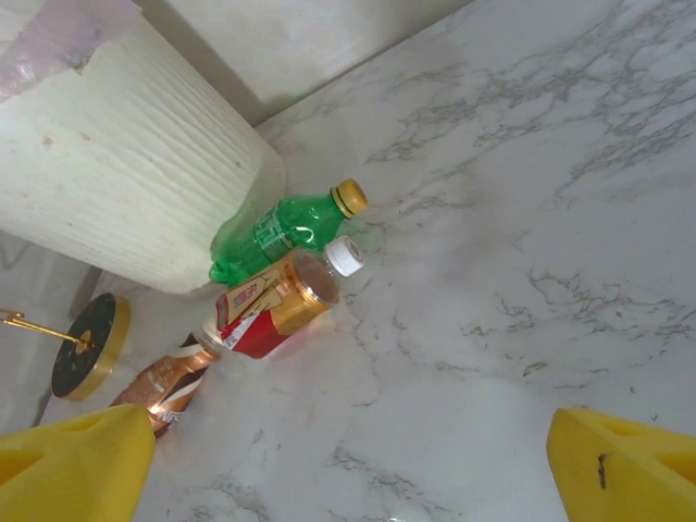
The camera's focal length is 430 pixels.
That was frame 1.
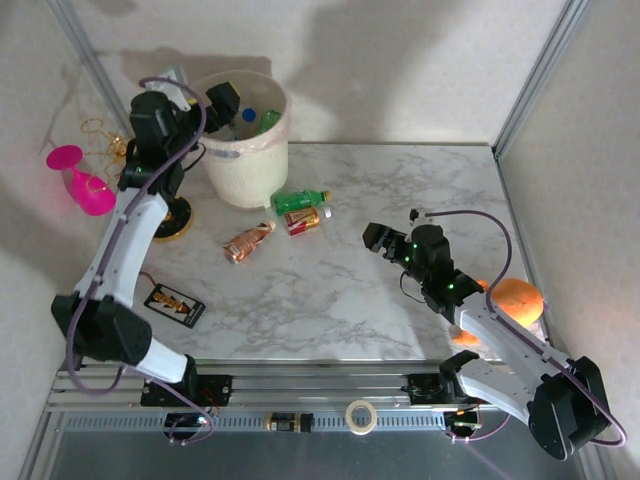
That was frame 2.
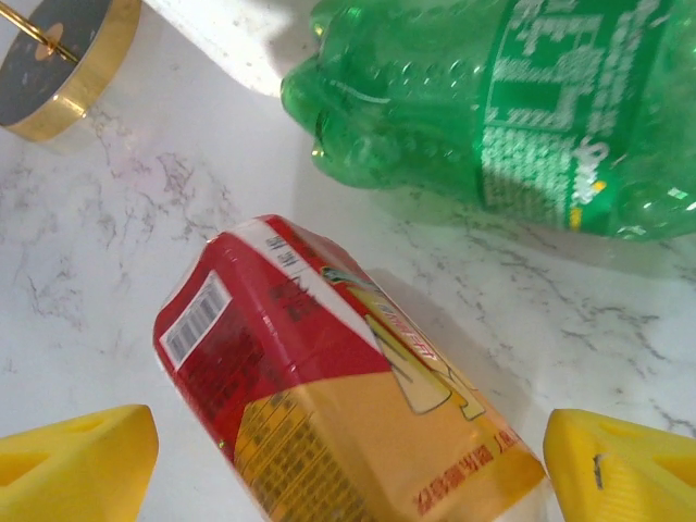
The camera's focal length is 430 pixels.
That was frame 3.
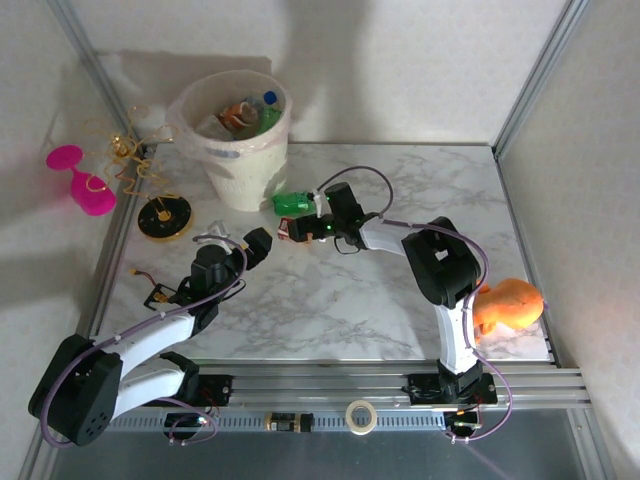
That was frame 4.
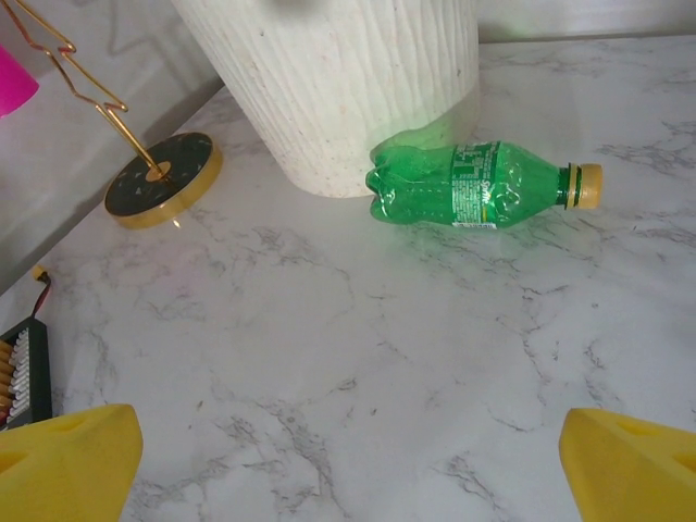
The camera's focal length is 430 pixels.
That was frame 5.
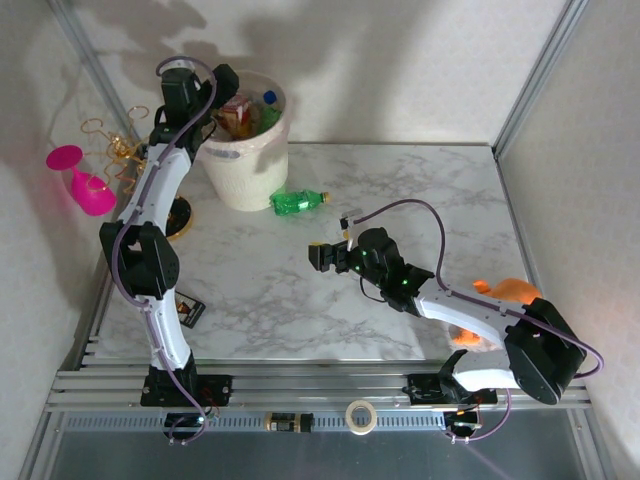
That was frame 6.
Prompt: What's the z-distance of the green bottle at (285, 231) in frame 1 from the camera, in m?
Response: around 0.365 m

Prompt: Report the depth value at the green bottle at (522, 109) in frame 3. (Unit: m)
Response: around 0.091 m

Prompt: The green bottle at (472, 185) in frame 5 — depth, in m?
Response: around 0.292 m

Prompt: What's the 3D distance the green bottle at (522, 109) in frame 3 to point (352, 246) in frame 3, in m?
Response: around 0.087 m

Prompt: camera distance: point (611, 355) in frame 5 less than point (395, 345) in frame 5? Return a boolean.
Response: true

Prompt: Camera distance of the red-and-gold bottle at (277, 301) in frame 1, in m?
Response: around 0.334 m

